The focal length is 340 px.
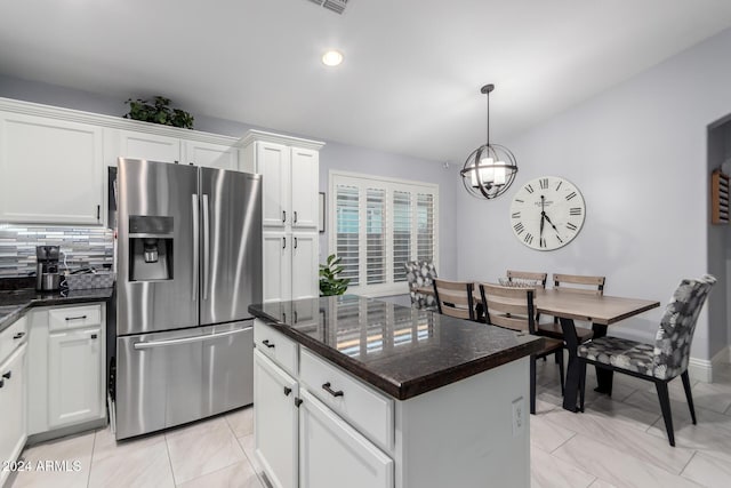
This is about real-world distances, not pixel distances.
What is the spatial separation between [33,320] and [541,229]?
16.3 feet

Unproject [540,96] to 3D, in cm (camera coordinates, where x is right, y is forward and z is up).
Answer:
(198, 386, 166)

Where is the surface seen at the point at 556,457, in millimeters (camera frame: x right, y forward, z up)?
(1171, 2096, -1308)

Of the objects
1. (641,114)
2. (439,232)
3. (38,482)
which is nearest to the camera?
(38,482)

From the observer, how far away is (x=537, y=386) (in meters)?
3.11

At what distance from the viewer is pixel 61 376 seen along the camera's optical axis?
2.24 m

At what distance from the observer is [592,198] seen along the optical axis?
13.0 feet

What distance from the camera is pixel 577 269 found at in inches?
162

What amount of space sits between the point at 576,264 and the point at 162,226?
4.33 metres

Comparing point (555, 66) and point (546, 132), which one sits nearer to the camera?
point (555, 66)

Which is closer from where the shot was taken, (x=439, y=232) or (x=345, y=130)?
(x=345, y=130)

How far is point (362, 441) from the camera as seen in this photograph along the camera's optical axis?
1059 mm

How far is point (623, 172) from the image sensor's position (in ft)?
12.3

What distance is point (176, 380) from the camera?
2.40 m

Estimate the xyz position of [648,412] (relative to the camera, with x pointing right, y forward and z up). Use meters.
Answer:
(2.16, 2.62, -1.28)

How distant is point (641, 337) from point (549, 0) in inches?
133

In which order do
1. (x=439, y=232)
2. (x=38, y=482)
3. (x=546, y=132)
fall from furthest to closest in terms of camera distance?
(x=439, y=232), (x=546, y=132), (x=38, y=482)

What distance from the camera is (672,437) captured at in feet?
7.18

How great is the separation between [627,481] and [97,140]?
162 inches

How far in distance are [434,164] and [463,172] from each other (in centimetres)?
228

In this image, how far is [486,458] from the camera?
1146 mm

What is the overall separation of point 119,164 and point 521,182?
4.47 m
